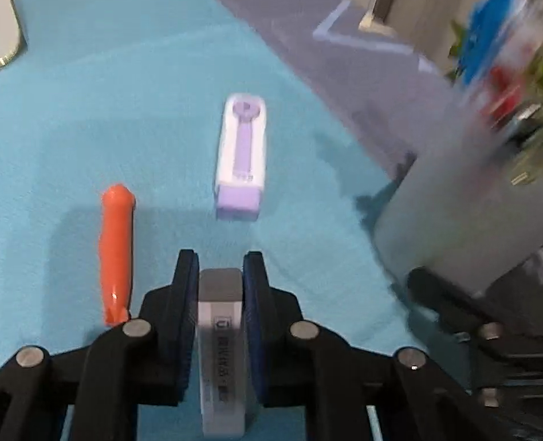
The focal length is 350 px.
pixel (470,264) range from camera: 5.0 in
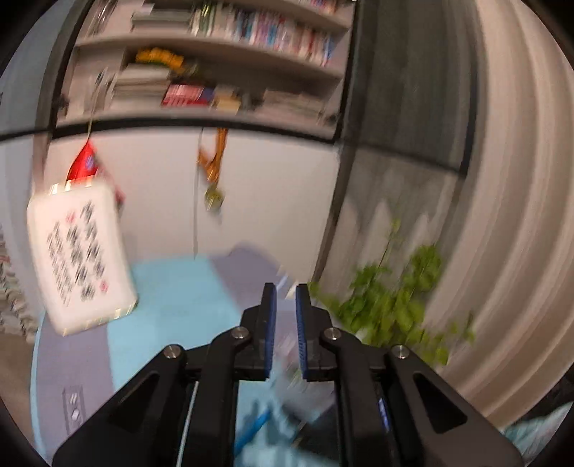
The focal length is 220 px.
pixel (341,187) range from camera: 35.6 in
